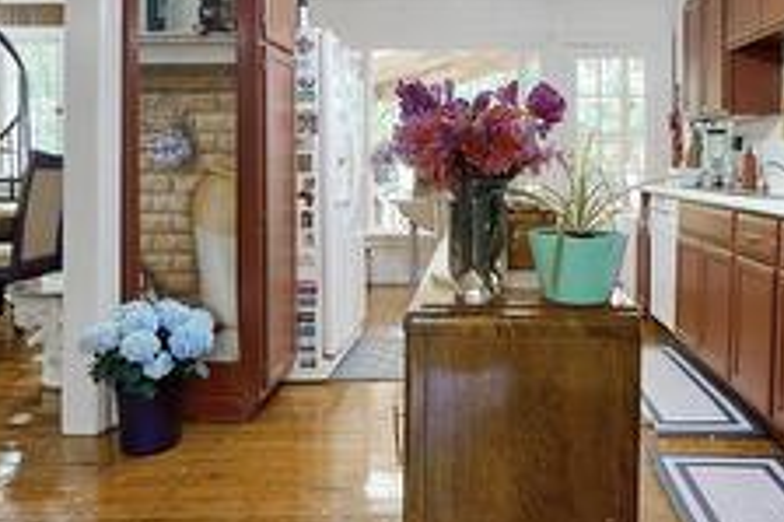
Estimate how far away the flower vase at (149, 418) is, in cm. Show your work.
Opposite edges: (159, 383), (159, 454)
True span: about 25.9 cm
Span in the image = 454 - 383 = 71 px
Focal length: about 850 px
Depth = focal length * true span / span in the image = 850 * 25.9 / 71 = 310.1 cm
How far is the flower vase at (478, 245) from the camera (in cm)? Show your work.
Opposite edges: (489, 176), (486, 299)
True span: about 23.9 cm
Span in the image = sqrt((489 - 486)^2 + (299 - 176)^2) = 123 px
Depth = focal length * true span / span in the image = 850 * 23.9 / 123 = 165.2 cm
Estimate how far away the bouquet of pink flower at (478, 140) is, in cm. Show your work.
Opposite edges: (397, 115), (564, 118)
True span: about 30.9 cm
Span in the image = sqrt((564 - 397)^2 + (118 - 115)^2) = 167 px
Depth = focal length * true span / span in the image = 850 * 30.9 / 167 = 157.3 cm
